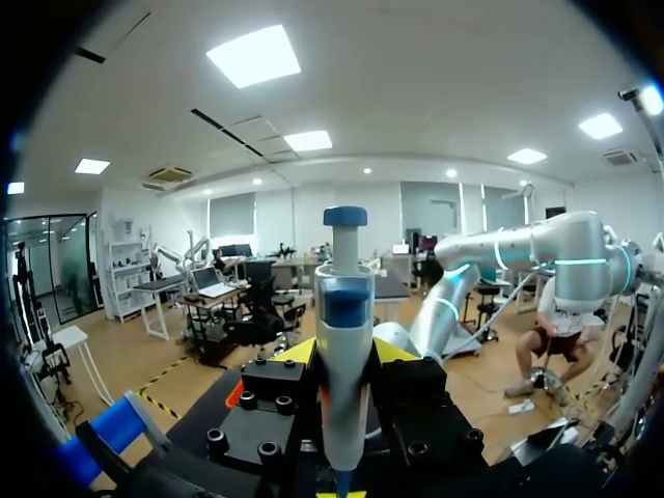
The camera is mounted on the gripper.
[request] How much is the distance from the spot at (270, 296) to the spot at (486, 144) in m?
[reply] 3.63 m
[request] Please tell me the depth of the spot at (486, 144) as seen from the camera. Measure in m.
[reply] 2.53 m
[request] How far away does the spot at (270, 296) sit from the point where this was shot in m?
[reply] 1.95 m
